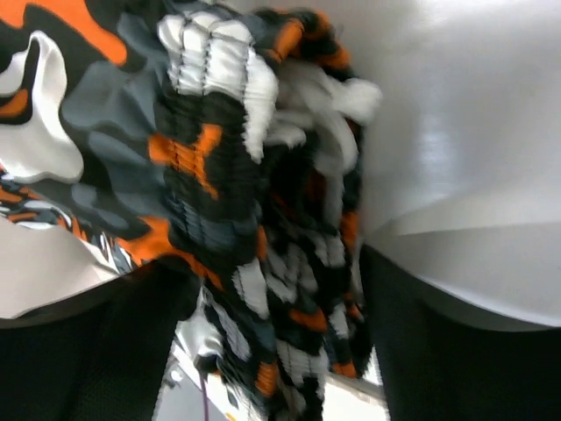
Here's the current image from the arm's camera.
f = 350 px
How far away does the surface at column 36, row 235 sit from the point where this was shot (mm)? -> 677 mm
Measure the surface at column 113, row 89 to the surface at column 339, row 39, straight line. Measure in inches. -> 2.5 in
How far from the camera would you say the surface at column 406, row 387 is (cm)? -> 8.7 cm
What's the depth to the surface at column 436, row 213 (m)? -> 0.111 m
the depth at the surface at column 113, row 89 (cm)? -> 8.8 cm
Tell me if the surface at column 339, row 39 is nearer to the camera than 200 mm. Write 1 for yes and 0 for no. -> 1
